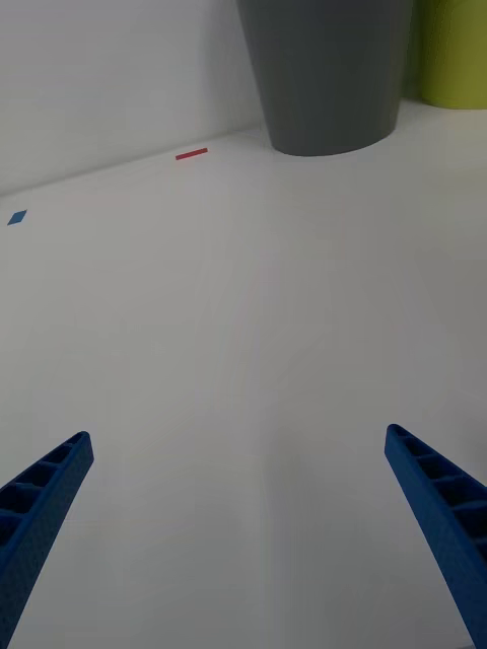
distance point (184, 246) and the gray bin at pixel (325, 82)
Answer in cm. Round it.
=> 23 centimeters.
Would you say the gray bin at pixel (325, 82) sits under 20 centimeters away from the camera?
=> Nope.
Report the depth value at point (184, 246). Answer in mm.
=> 386 millimeters.
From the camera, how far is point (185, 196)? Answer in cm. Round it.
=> 47 centimeters.
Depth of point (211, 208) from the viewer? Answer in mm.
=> 435 millimeters.
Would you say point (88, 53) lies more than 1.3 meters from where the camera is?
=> Nope.
